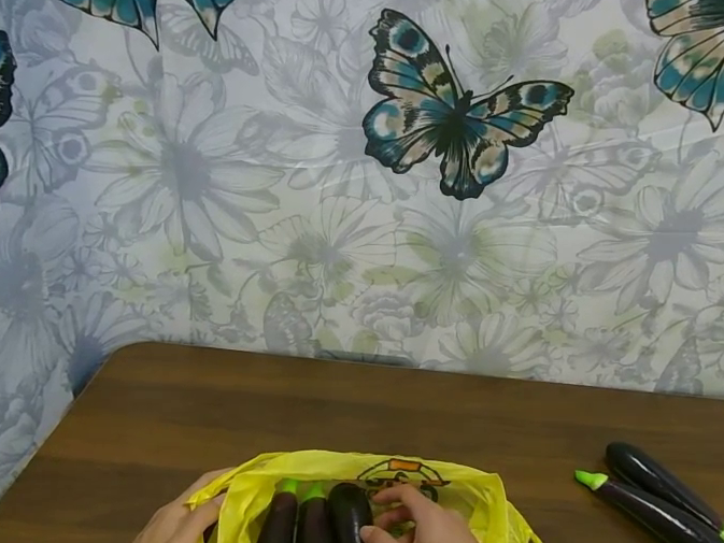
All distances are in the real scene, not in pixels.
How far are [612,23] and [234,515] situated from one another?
0.63m

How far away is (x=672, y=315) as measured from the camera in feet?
2.21

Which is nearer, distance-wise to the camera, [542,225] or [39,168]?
[39,168]

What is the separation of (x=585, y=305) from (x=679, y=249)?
139 millimetres

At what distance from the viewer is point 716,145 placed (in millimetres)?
533

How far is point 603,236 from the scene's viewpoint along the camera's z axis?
60.4 centimetres

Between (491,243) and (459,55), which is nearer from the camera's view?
(459,55)

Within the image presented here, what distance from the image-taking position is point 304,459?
495 mm

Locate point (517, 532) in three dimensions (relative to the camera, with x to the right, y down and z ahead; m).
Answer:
(0.150, 0.278, 0.484)

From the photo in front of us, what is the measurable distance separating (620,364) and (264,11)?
0.69 meters

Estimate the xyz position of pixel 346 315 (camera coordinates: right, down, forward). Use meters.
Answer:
(-0.022, 0.071, 0.727)

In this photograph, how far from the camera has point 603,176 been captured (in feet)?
1.85

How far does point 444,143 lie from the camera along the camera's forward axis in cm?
56.4

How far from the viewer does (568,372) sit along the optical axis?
730 mm

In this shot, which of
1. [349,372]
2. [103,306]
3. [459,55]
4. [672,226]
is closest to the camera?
[459,55]

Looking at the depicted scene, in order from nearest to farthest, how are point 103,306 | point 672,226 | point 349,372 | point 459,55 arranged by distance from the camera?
point 459,55 < point 672,226 < point 103,306 < point 349,372

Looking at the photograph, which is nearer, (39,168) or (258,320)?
(39,168)

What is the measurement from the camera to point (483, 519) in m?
0.52

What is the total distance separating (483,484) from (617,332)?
316 millimetres

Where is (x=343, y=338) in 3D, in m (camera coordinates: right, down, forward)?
(-0.027, 0.110, 0.749)

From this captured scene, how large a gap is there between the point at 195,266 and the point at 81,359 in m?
0.20

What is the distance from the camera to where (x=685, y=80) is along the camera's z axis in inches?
19.40

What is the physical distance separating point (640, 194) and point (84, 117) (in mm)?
630
